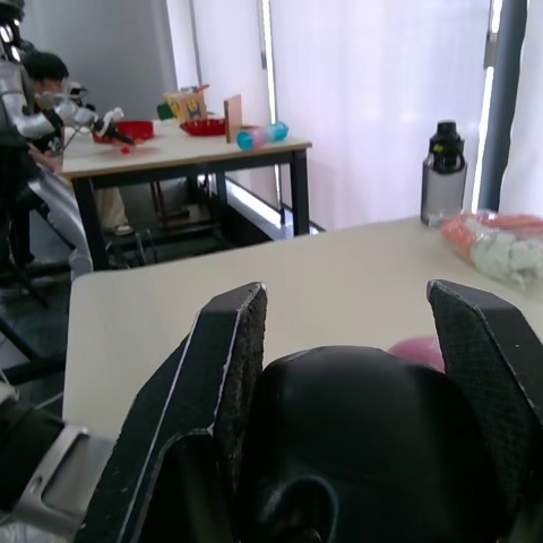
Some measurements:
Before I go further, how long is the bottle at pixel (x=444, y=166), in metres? 0.206 m
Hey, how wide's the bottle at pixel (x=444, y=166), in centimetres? 8.2 cm
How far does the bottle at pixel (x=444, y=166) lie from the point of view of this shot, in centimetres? 88.1 cm
